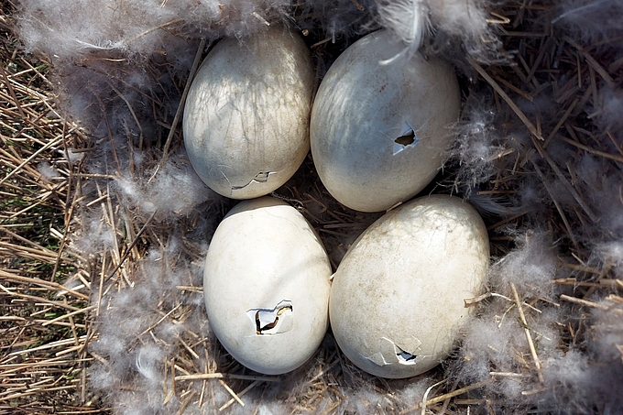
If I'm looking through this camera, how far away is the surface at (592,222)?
10.8 inches
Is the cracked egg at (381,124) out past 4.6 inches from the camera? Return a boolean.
true
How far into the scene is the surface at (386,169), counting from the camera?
11.4 inches
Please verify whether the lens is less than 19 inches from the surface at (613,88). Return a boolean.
true
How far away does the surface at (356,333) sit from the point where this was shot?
11.9 inches
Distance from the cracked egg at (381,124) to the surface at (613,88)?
3.7 inches
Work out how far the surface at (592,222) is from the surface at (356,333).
4.5 inches
